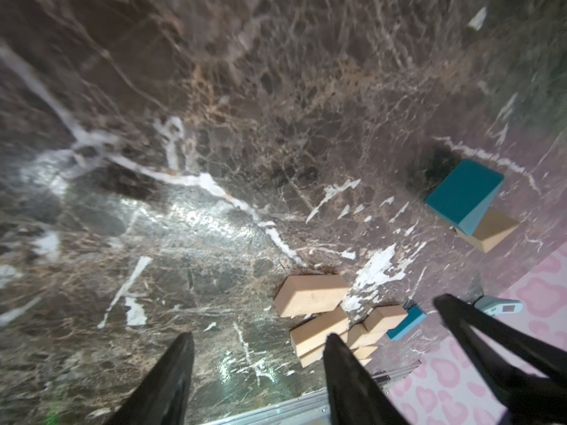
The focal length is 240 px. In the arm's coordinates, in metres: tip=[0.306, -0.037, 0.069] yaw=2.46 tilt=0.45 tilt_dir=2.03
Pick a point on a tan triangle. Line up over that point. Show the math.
Tan triangle: pixel (491, 231)
Going straight down, the gripper lands at: (219, 247)
Offset right in the image: about 0.250 m
Offset up in the image: about -0.051 m, after correcting for the viewing angle (in raw pixels, the point is above the landing spot)
Image right, in the arm's axes = (cos(yaw), sin(yaw)) = (cos(2.46), sin(2.46)) = (-0.777, 0.630)
Image up, in the arm's axes = (-sin(yaw), cos(yaw)) = (-0.630, -0.777)
Move = offset right * image right + offset up * image up = 0.250 * (-0.777, 0.630) + (-0.051) * (-0.630, -0.777) = (-0.162, 0.197) m
New position = tip + move = (0.306, -0.037) + (-0.162, 0.197) = (0.144, 0.160) m
Distance to move = sqrt((-0.162)^2 + 0.197^2) = 0.255 m
Already lined up (within 0.02 m)? 0.255 >= 0.02, so no
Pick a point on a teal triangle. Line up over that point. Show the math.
Teal triangle: pixel (463, 191)
Going straight down, the gripper lands at: (219, 247)
Offset right in the image: about 0.181 m
Offset up in the image: about 0.002 m
Image right, in the arm's axes = (cos(yaw), sin(yaw)) = (cos(2.46), sin(2.46)) = (-0.777, 0.630)
Image up, in the arm's axes = (-sin(yaw), cos(yaw)) = (-0.630, -0.777)
Move = offset right * image right + offset up * image up = 0.181 * (-0.777, 0.630) + 0.002 * (-0.630, -0.777) = (-0.142, 0.112) m
New position = tip + move = (0.306, -0.037) + (-0.142, 0.112) = (0.164, 0.075) m
Distance to move = sqrt((-0.142)^2 + 0.112^2) = 0.181 m
Already lined up (within 0.02 m)? 0.181 >= 0.02, so no
